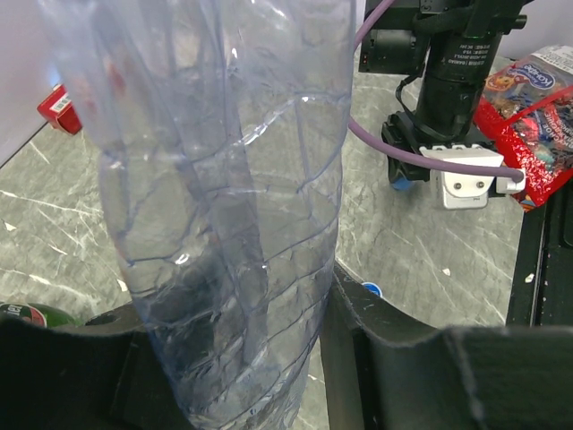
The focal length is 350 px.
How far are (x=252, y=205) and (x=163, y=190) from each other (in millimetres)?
21

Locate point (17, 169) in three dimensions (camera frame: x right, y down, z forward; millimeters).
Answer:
(-399, -71, 516)

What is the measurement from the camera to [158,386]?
0.075m

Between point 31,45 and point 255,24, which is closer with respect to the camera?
point 255,24

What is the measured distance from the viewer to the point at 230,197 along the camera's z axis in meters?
0.073

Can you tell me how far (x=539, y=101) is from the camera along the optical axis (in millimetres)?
459

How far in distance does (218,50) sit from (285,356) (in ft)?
0.270

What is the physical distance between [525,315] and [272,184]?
429 mm

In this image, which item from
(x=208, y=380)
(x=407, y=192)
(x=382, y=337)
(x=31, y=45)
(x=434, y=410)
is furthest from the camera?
(x=31, y=45)

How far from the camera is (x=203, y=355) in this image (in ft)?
0.267

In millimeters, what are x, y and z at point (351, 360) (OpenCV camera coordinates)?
(14, 30, 73)

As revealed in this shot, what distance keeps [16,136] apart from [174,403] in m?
0.623

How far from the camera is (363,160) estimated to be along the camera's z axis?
0.499 m

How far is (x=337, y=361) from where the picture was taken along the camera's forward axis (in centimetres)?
9.4

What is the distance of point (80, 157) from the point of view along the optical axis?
523 millimetres

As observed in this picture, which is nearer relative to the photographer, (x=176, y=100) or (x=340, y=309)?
(x=176, y=100)

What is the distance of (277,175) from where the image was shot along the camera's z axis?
8.0 centimetres
